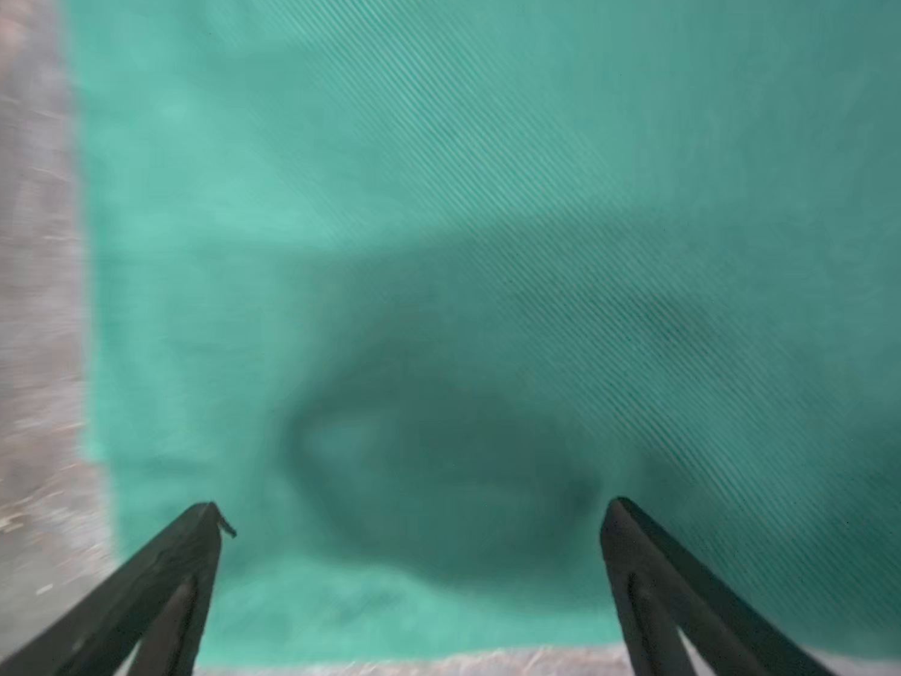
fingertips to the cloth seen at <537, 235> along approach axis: 1.5 inches
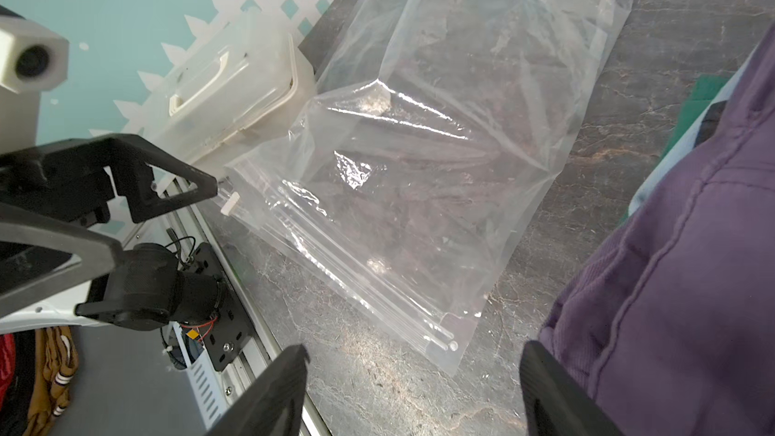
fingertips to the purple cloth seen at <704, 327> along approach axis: 1.3 inches
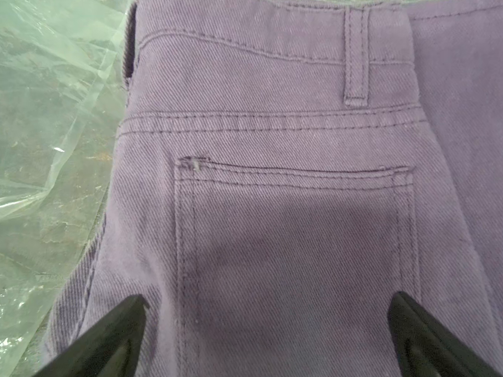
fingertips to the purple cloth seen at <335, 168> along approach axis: 2.5 inches
